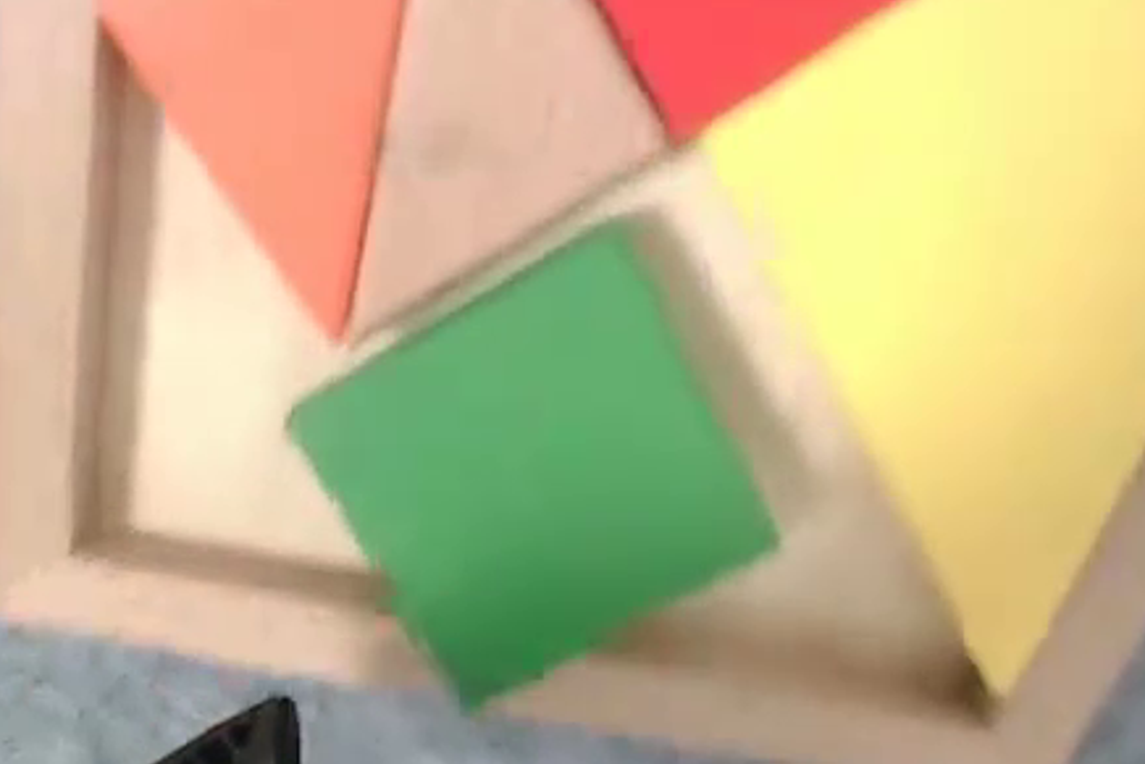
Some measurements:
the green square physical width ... 38 mm
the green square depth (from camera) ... 120 mm
